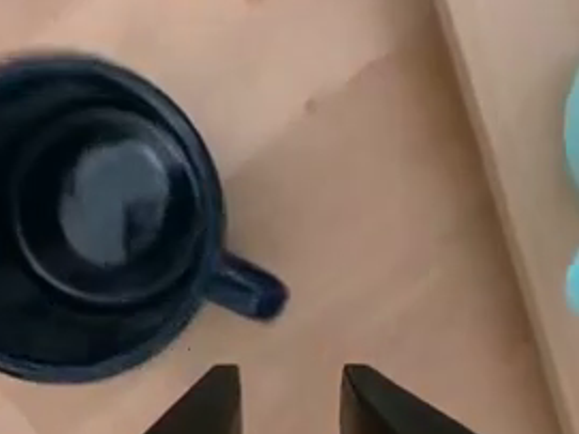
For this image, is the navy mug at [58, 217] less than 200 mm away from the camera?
no
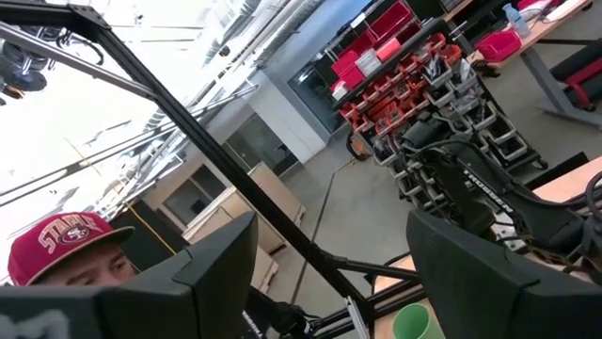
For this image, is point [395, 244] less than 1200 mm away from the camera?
no
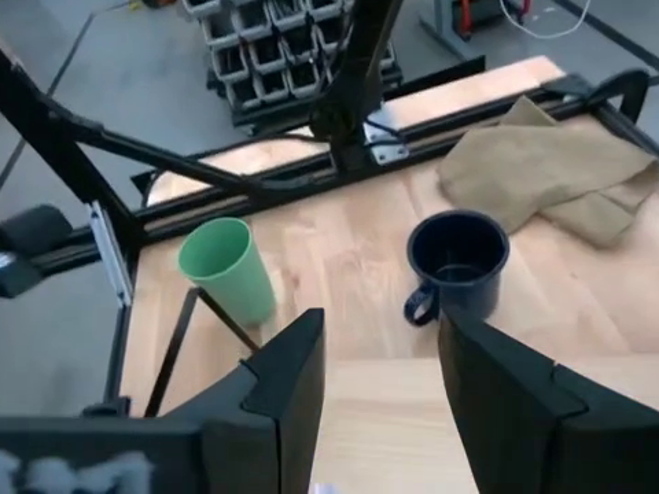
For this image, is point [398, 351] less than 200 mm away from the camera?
no
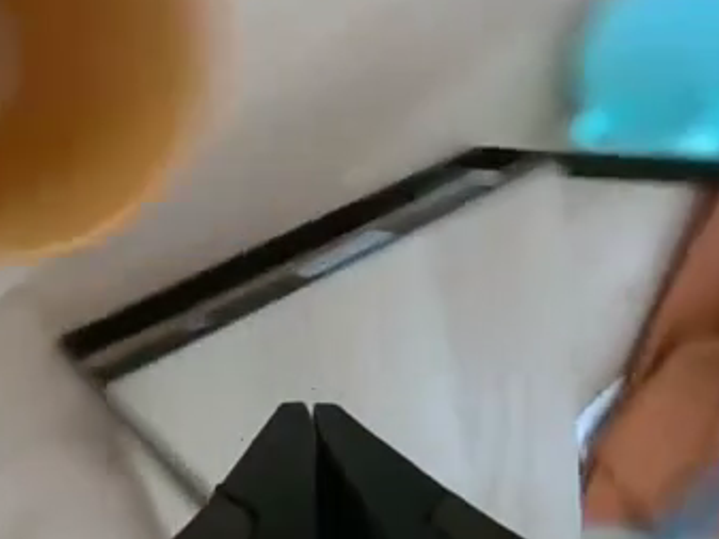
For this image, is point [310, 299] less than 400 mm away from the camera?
yes
